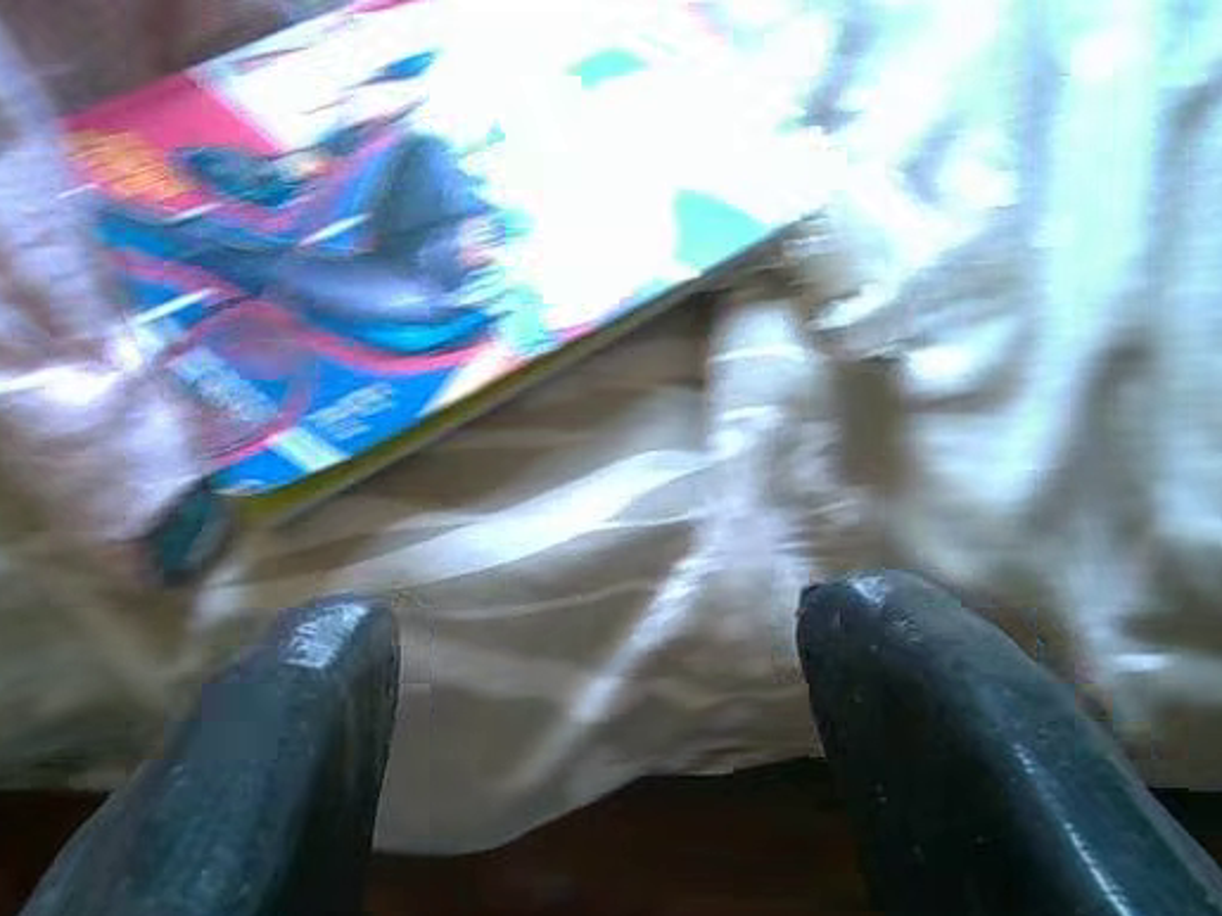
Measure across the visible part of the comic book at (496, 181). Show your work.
Real size ≈ 23.8 cm
Edge pixels: (133, 331), (796, 59)
Apparent size = √((796 − 133)² + (331 − 59)²) = 717 px
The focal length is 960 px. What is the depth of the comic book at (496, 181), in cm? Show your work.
Depth = focal length × real size / apparent size = 960 × 23.8 / 717 = 31.9 cm
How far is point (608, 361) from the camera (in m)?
0.308
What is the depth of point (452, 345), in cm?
29.3
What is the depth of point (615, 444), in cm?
30.3
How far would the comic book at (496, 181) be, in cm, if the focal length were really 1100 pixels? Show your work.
Depth = focal length × real size / apparent size = 1100 × 23.8 / 717 = 36.5 cm
